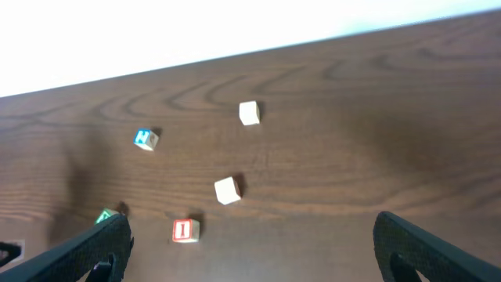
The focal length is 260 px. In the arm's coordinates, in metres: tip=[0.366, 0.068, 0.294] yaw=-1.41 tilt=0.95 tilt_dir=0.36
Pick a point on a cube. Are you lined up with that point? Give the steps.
Cube: pixel (227, 186)
Going straight down, the gripper lands at: (307, 264)
Gap right in the picture ≈ -0.111 m
Gap up in the picture ≈ 0.109 m
Picture right, in the arm's axes = (cos(yaw), sin(yaw)) = (cos(-1.41), sin(-1.41)) = (0.160, -0.987)
Picture up, in the arm's axes = (-sin(yaw), cos(yaw)) = (0.987, 0.160)
Move = gap right × picture right + gap up × picture up = -0.111 × (0.160, -0.987) + 0.109 × (0.987, 0.160) = (0.090, 0.127) m
Goal = tip + move = (0.366, 0.068) + (0.090, 0.127) = (0.456, 0.195) m
Distance to move = √(0.090² + 0.127²) = 0.156 m
Lined up (within 0.02 m)? 0.156 ≥ 0.02, so no
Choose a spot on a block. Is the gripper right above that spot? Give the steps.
Block: pixel (186, 226)
Going straight down, the gripper lands at: (307, 264)
Gap right in the picture ≈ -0.174 m
Gap up in the picture ≈ 0.052 m
Picture right, in the arm's axes = (cos(yaw), sin(yaw)) = (cos(-1.41), sin(-1.41)) = (0.160, -0.987)
Picture up, in the arm's axes = (-sin(yaw), cos(yaw)) = (0.987, 0.160)
Move = gap right × picture right + gap up × picture up = -0.174 × (0.160, -0.987) + 0.052 × (0.987, 0.160) = (0.023, 0.180) m
Goal = tip + move = (0.366, 0.068) + (0.023, 0.180) = (0.389, 0.248) m
Distance to move = √(0.023² + 0.180²) = 0.181 m
Lined up (within 0.02 m)? 0.181 ≥ 0.02, so no
